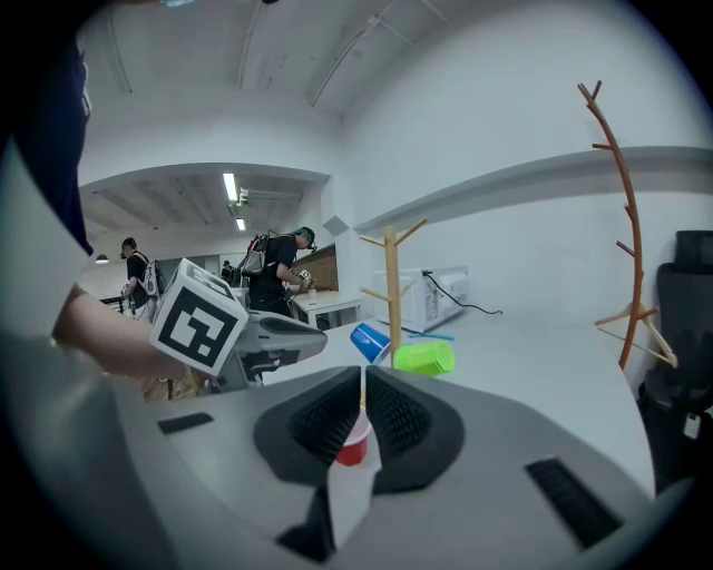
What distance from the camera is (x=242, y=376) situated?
12.3 cm

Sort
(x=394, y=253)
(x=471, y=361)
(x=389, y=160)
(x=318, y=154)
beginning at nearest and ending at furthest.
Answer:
1. (x=394, y=253)
2. (x=471, y=361)
3. (x=389, y=160)
4. (x=318, y=154)

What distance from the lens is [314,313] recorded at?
1.309 m

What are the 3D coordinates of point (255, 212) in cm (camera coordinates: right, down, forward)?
(-313.0, -202.2, 422.5)

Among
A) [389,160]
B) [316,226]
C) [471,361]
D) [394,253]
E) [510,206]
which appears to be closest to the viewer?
[394,253]

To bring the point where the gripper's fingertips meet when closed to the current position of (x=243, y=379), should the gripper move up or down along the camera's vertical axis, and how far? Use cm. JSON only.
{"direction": "down", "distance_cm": 3.9}

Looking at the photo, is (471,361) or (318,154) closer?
(471,361)

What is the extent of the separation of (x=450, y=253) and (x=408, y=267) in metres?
0.394

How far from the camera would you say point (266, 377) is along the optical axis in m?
0.379

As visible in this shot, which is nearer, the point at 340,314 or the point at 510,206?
the point at 510,206

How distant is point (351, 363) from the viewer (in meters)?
0.461

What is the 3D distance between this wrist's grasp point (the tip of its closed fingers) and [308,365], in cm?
43.1

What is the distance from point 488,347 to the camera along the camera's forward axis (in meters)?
0.435

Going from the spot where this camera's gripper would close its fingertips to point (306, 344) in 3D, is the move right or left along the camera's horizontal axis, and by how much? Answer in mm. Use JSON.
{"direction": "left", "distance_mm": 54}

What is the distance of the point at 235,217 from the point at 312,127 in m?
3.777

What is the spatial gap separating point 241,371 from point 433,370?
9.09 inches

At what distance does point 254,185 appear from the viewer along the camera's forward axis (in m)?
3.020

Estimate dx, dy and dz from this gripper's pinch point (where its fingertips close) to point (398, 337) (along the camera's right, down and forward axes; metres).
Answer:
(0.069, 0.046, 0.174)

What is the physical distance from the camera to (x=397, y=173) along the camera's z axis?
1.166 metres

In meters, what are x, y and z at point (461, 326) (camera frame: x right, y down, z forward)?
(0.422, 0.195, 0.641)

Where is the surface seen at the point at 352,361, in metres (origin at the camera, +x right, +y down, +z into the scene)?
(-0.030, 0.242, 0.474)

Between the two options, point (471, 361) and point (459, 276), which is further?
point (459, 276)

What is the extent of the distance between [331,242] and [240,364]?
237.1 centimetres

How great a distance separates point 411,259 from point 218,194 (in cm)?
474.0

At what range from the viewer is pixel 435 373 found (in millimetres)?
208

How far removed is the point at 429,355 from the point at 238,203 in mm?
4453

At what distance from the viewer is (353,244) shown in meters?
1.754
